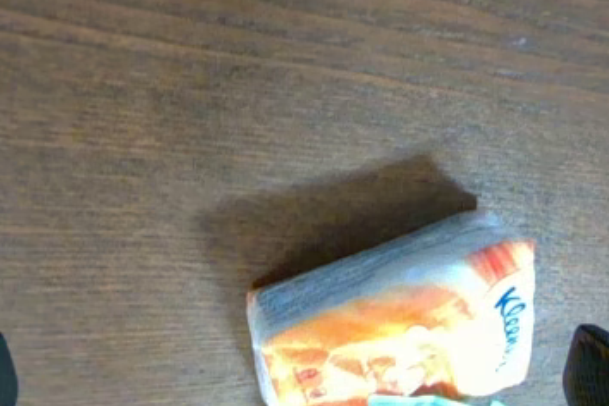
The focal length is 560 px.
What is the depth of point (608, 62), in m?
0.163
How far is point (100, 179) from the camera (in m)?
0.133
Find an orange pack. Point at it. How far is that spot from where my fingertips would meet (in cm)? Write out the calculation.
Where the fingertips would meet: pixel (287, 361), depth ≈ 9.5 cm
Orange pack: pixel (405, 322), depth ≈ 13.7 cm
Forward = object depth - fingertip depth = 13.7 - 9.5 = 4.2 cm
Right of the fingertips ≈ 2.9 cm
Down from the fingertips ≈ 0.5 cm
Straight-line distance = √(forward² + right² + down²) = √(4.2² + 2.9² + 0.5²) = 5.1 cm
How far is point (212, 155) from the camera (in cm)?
13.9
